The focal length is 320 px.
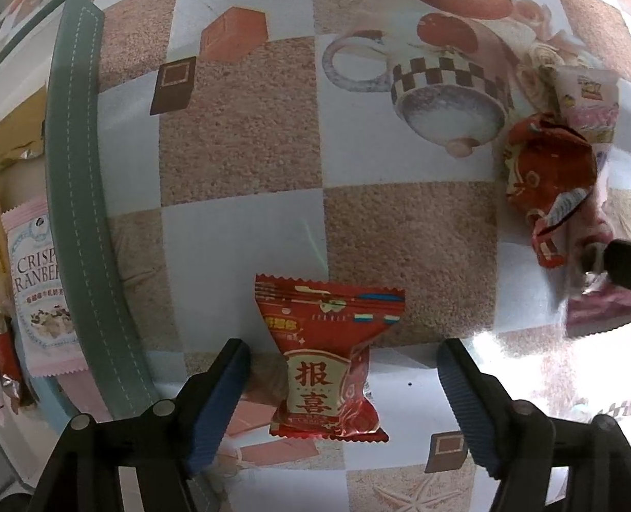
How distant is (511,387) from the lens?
0.110 m

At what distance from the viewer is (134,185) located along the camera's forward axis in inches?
4.53

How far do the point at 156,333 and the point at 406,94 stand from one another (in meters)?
0.138

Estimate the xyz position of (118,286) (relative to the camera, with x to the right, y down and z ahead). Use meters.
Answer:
(-0.086, 0.012, 0.118)

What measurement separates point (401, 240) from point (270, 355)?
6.6 centimetres

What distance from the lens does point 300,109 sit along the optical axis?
105 mm

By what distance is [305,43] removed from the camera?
102 millimetres

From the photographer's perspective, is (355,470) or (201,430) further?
(355,470)

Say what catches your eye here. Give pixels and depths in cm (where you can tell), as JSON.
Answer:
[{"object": "checked tablecloth", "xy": [248, 159], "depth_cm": 10.9}, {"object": "pink-and-white cranberry packet", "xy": [40, 282]}, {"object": "long pink packet", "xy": [590, 113], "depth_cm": 7.4}, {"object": "crumpled red wrapper", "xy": [546, 170], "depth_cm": 8.4}]

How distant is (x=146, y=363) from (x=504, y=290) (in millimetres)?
156

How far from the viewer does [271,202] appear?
10.9 cm

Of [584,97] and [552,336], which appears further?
[552,336]

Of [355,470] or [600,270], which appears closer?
[600,270]

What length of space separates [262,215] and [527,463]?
0.358 ft

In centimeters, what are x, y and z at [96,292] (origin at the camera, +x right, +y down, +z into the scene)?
(-8.7, 1.4, 10.3)

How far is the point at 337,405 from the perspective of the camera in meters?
0.099

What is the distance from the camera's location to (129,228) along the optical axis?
11.8 centimetres

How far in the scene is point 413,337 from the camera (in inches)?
4.39
